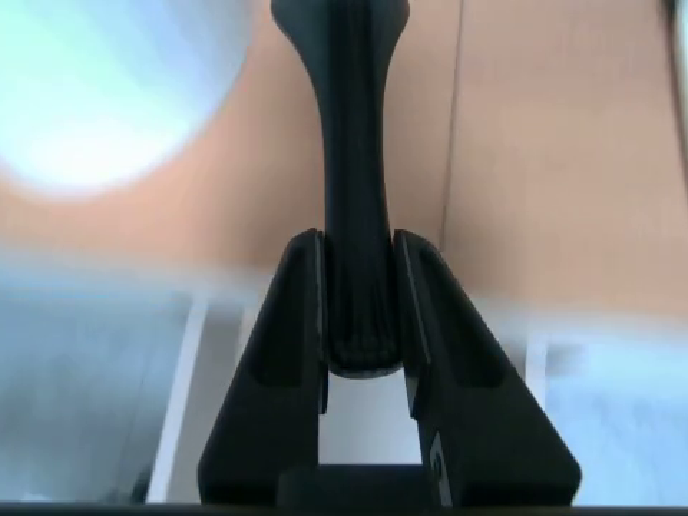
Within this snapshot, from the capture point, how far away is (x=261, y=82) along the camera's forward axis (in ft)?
0.795

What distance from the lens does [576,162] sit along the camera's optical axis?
0.716 ft

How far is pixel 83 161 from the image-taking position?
209 millimetres

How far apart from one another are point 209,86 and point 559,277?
18.3 cm

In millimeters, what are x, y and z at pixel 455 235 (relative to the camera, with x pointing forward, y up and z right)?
(213, 10, 50)

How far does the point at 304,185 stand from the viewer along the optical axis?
225 mm

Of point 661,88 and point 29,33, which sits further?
point 661,88

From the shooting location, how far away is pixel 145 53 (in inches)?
7.16

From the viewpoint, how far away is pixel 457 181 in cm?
22.0

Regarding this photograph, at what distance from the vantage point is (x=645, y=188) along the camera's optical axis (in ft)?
0.692

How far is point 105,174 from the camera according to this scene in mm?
221

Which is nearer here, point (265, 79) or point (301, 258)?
point (301, 258)

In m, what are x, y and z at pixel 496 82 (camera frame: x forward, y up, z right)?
(0.235, 0.087, 0.076)

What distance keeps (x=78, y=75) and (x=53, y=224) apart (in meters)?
0.093

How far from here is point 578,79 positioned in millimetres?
231

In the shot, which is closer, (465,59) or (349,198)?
(349,198)

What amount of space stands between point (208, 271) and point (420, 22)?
0.552 ft

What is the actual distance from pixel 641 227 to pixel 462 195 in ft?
0.252

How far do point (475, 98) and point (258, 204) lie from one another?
0.389 ft

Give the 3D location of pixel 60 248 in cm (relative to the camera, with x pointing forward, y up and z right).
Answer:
(22.8, 0.5, -14.2)

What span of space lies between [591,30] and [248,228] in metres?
0.199
